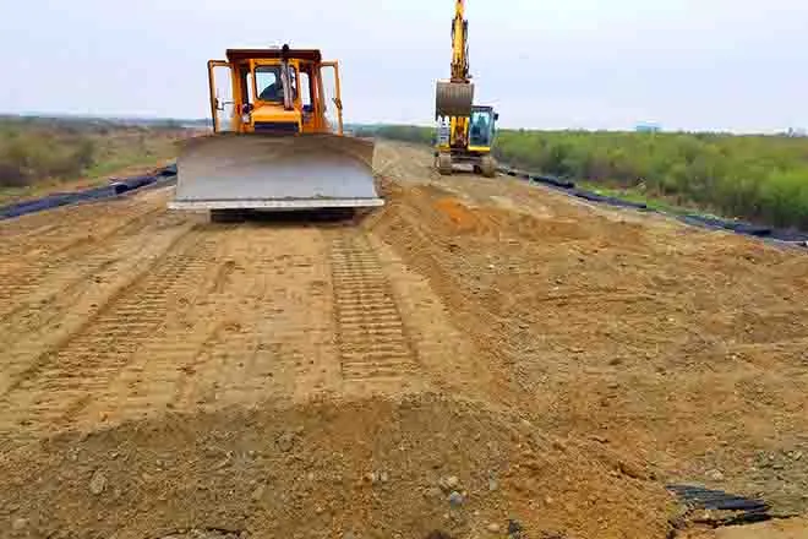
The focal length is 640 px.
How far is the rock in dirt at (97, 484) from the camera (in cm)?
332.4
